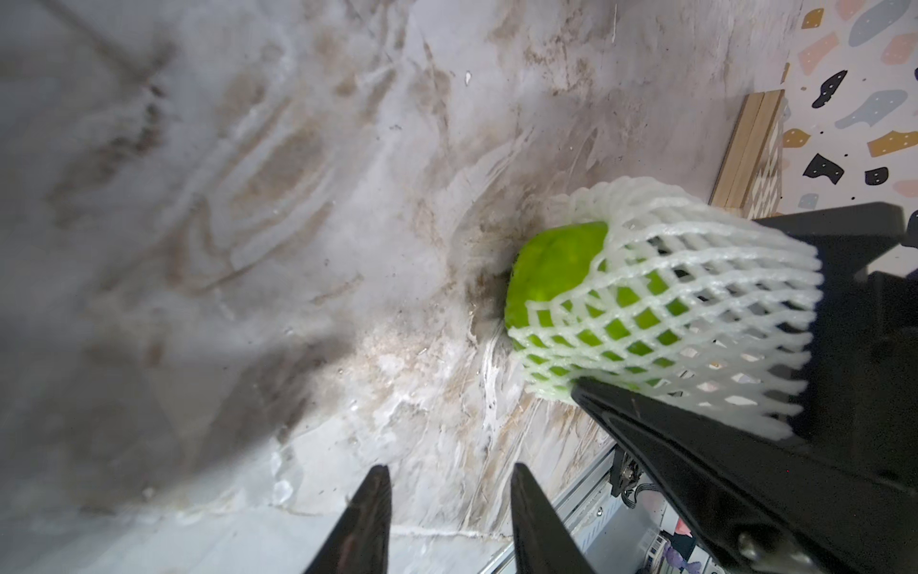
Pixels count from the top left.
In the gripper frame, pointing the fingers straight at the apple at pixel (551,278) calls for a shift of 3.9 centimeters to the right and 3.6 centimeters up.
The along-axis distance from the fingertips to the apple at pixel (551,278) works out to 5.6 centimeters.
